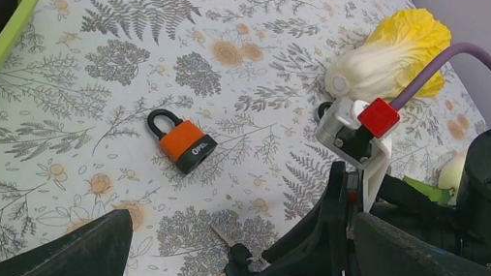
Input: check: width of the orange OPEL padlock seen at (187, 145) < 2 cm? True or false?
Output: false
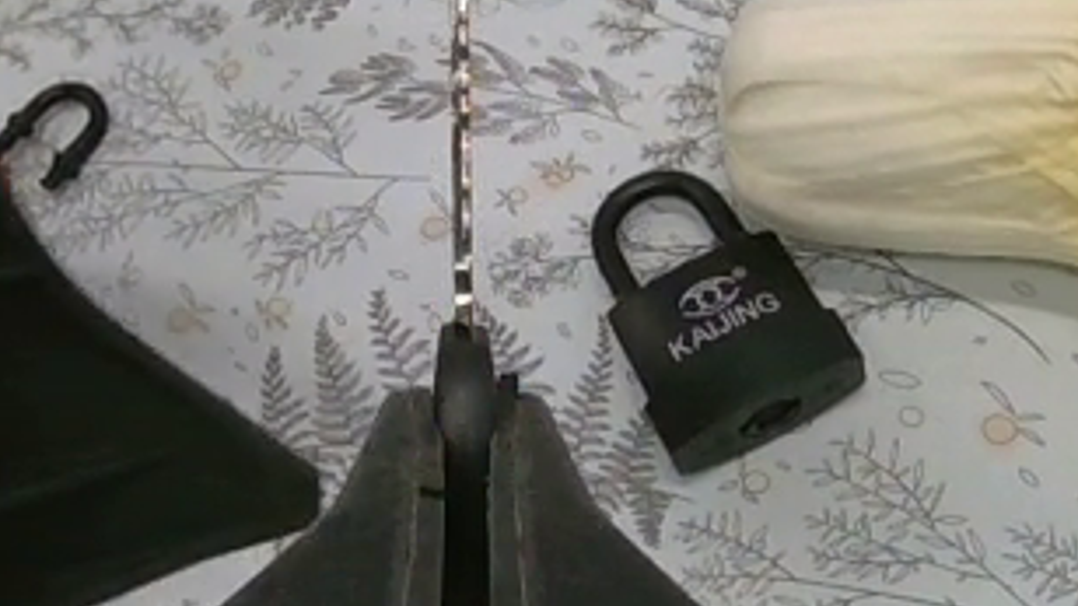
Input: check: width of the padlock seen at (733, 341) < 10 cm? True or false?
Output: true
